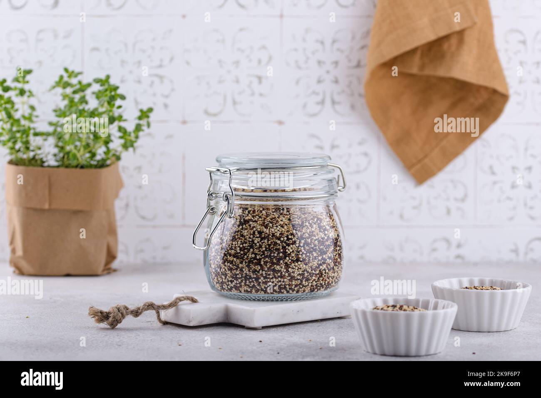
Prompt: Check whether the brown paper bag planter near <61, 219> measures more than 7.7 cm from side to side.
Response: Yes

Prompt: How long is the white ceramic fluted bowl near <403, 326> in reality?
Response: Roughly 6 cm

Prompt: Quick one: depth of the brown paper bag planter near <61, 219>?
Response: Roughly 101 cm

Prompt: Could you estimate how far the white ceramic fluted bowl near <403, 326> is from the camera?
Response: Roughly 68 cm

